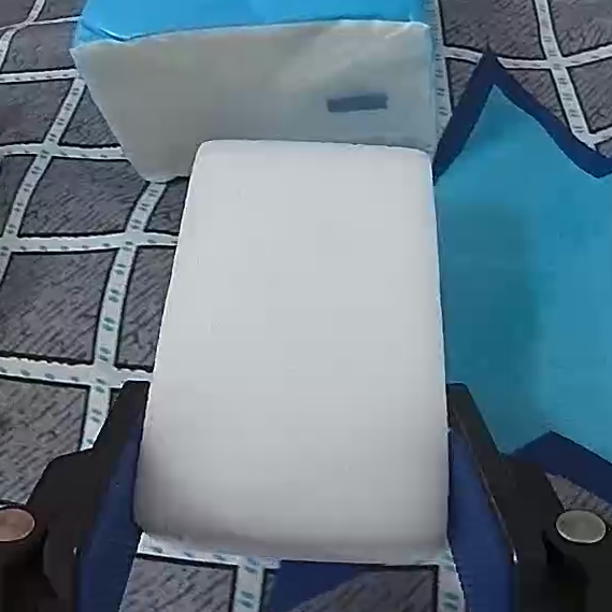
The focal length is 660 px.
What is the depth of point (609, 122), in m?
0.183
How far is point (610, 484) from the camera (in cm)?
12.2
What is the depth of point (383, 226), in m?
0.124
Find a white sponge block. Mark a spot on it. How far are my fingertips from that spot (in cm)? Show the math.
Where the fingertips would meet: pixel (301, 412), depth ~ 12.9 cm
White sponge block: pixel (296, 427), depth ~ 10.0 cm
Ahead = object depth - fingertip depth = 10.0 - 12.9 = -2.9 cm
Right of the fingertips ~ -0.1 cm
Down from the fingertips ~ -0.6 cm
Distance = sqrt(ahead**2 + right**2 + down**2) = sqrt((-2.9)**2 + (-0.1)**2 + (-0.6)**2) = 3.0 cm
